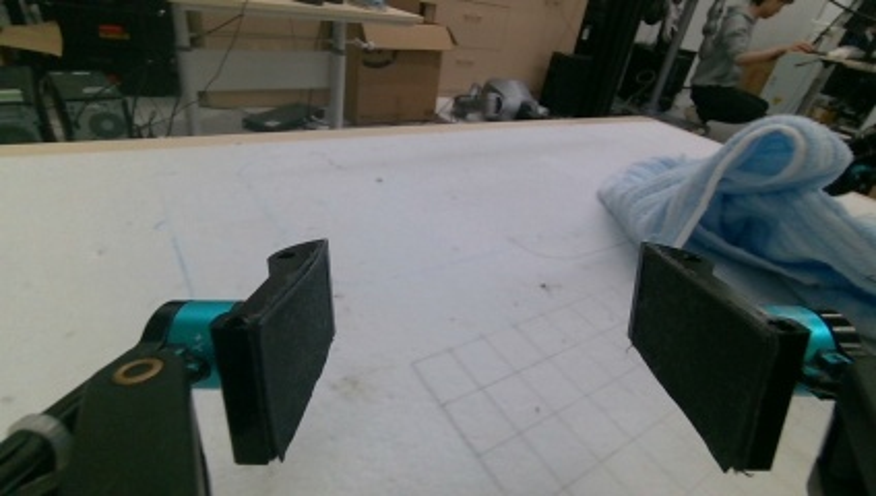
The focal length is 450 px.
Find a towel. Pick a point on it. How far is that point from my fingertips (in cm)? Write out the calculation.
Where the fingertips would meet: pixel (476, 277), depth ≈ 11.4 cm
Towel: pixel (738, 201), depth ≈ 27.9 cm
Ahead = object depth − fingertip depth = 27.9 − 11.4 = 16.5 cm
Right of the fingertips ≈ 17.9 cm
Down from the fingertips ≈ -3.7 cm
Distance = √(ahead² + right² + down²) = √(16.5² + 17.9² + (-3.7)²) = 24.6 cm
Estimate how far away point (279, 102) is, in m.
2.30
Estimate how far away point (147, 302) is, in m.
0.20
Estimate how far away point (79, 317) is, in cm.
18.6
